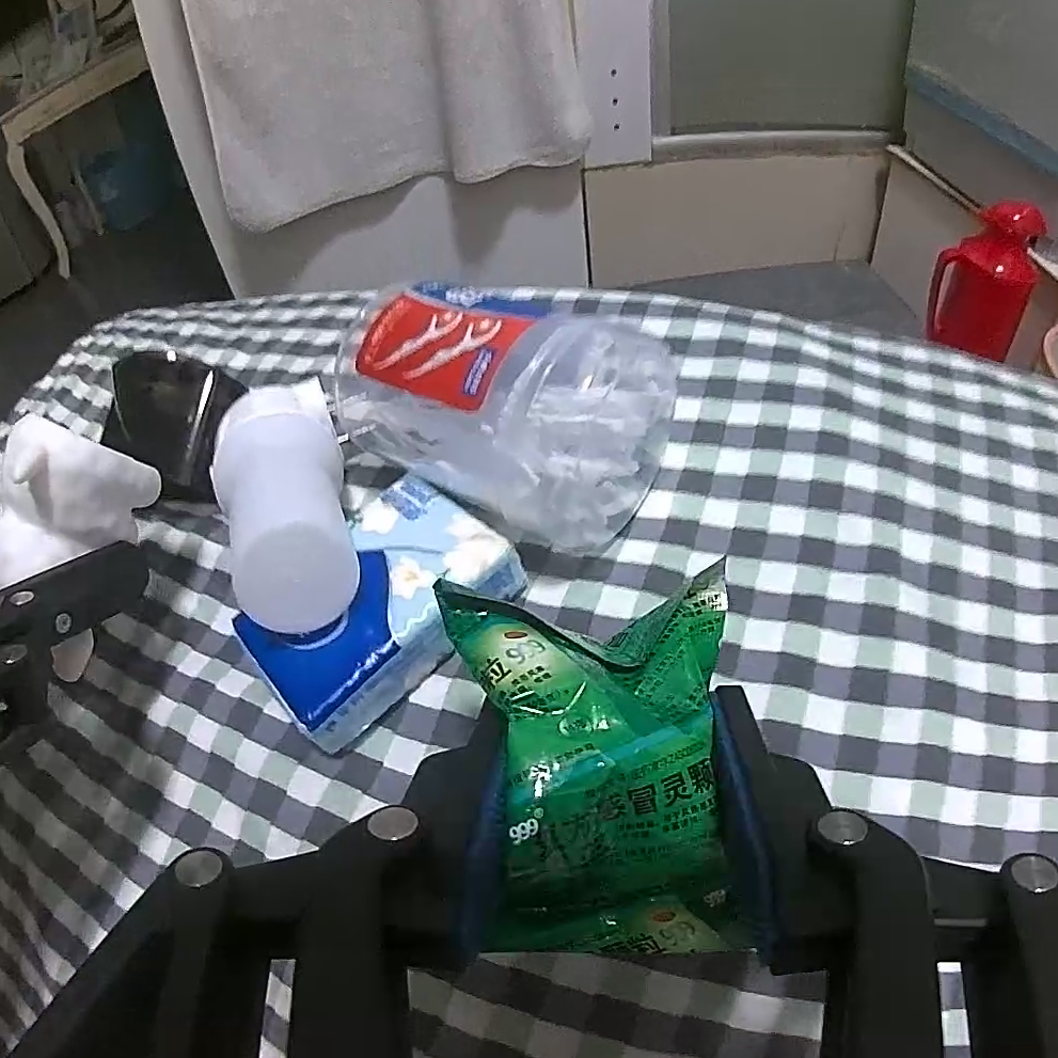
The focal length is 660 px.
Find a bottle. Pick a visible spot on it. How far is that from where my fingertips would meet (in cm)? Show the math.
Where the fingertips would meet: pixel (621, 713), depth: about 12.9 cm
Bottle: pixel (531, 413), depth: about 15.6 cm
Forward = object depth - fingertip depth = 15.6 - 12.9 = 2.7 cm
Right of the fingertips: about -2.2 cm
Down from the fingertips: about -6.5 cm
Straight-line distance = sqrt(forward^2 + right^2 + down^2) = sqrt(2.7^2 + (-2.2)^2 + (-6.5)^2) = 7.4 cm
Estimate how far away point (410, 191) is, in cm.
89.2
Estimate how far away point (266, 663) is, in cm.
15.1
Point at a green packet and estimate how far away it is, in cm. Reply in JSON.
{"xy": [608, 746], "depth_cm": 9.8}
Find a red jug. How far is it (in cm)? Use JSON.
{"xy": [976, 317], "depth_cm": 77.4}
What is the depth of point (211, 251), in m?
1.501
